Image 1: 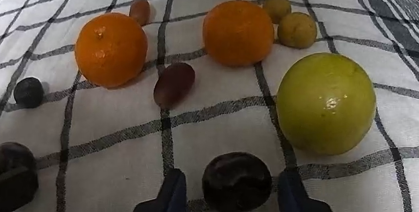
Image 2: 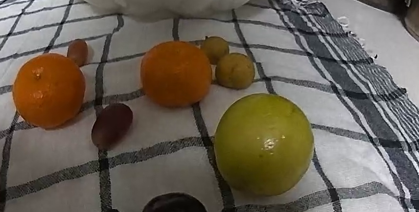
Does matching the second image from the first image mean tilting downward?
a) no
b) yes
a
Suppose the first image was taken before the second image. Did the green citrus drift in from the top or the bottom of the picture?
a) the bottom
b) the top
b
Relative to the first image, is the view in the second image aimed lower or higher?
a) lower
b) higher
b
